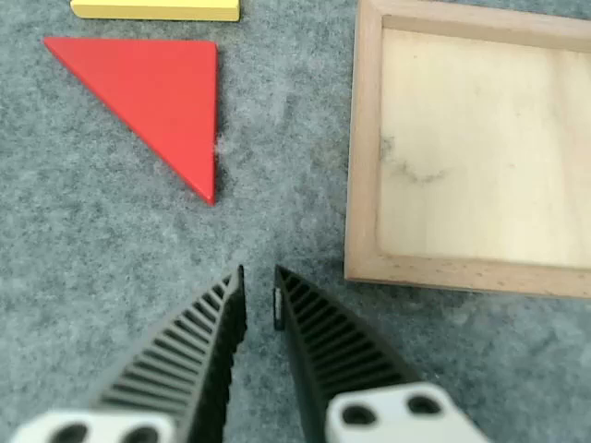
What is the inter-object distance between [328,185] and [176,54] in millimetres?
81

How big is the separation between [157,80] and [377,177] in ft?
0.309

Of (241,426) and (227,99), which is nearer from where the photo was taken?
(241,426)

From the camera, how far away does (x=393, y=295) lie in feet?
0.503

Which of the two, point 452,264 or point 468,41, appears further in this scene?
point 468,41

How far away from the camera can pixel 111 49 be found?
0.168m

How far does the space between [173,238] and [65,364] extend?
5.6cm

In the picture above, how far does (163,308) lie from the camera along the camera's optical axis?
5.93 inches

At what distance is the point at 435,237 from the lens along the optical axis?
6.22 inches

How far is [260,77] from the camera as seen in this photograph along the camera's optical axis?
177 mm

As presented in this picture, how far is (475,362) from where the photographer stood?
148mm

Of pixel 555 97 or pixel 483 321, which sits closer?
pixel 483 321

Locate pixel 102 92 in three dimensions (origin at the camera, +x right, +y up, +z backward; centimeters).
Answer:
(-7.5, 5.1, -16.3)

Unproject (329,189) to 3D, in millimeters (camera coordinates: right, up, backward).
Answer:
(14, 14, -164)

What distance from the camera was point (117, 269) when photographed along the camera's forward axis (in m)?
0.154

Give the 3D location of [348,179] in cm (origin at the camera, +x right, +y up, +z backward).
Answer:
(2.1, 1.7, -16.2)

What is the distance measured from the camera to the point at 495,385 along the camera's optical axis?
0.146 meters

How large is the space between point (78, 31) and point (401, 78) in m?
0.141

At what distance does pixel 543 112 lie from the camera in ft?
0.567

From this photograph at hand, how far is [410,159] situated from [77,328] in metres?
0.140

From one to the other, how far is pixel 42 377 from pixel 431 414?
0.435 feet
